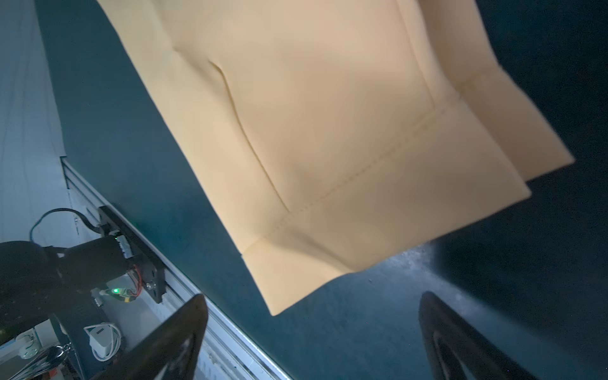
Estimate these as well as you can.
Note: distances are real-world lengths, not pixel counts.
| distance pixel <80, 364> to pixel <140, 226> | 48.3cm. |
| camera range to pixel <140, 226> | 32.2cm. |
| pixel <500, 358> depth estimate | 6.2cm. |
| depth gap pixel <119, 91> vs pixel <465, 326> | 19.2cm. |
| pixel <80, 364> distance from lens | 50.7cm. |
| distance from camera to pixel <451, 226> | 9.7cm. |
| camera range to pixel <545, 92> | 7.8cm. |
